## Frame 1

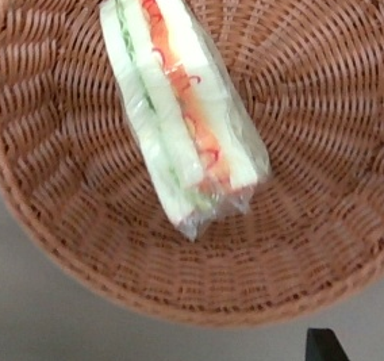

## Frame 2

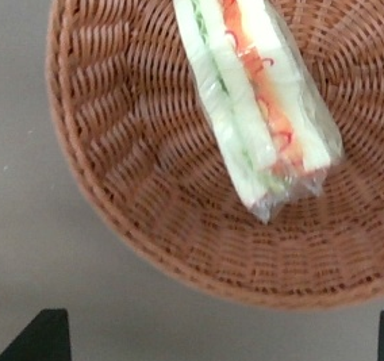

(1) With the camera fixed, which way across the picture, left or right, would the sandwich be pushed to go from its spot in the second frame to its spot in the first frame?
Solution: left
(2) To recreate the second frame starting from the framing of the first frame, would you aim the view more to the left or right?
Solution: left
